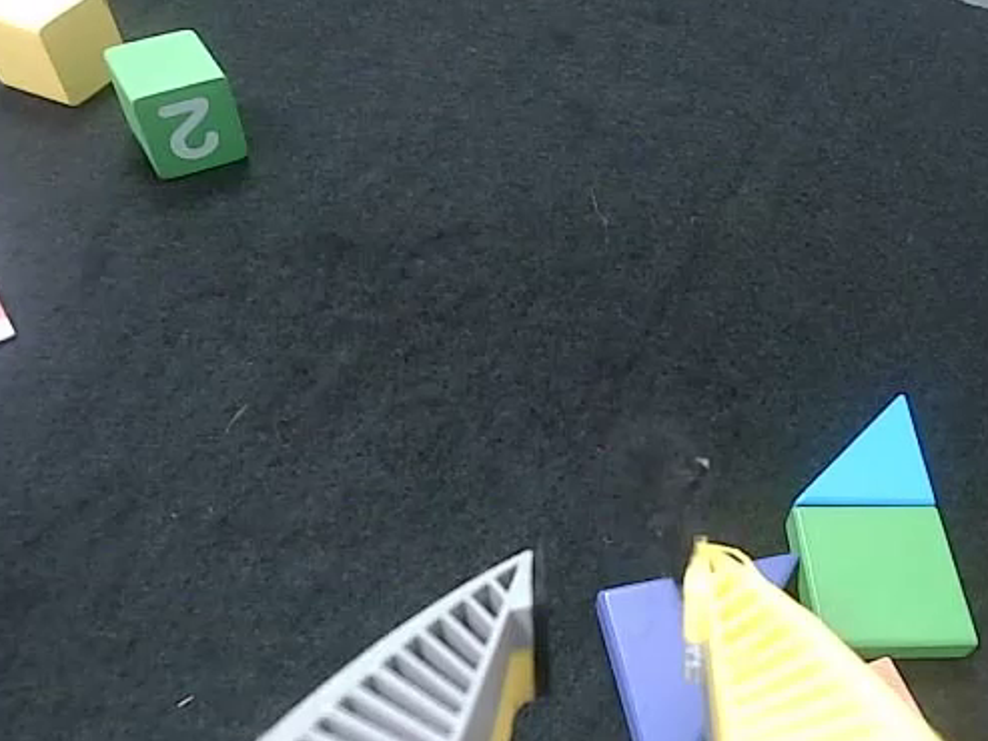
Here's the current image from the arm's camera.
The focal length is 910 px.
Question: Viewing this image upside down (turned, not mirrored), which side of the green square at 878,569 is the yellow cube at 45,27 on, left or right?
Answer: Right

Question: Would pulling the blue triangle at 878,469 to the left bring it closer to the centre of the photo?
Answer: Yes

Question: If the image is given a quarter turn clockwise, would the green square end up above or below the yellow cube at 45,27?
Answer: Below

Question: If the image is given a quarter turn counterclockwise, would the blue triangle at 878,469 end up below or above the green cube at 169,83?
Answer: Above

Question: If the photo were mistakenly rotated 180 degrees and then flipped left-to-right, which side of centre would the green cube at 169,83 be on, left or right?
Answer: Left

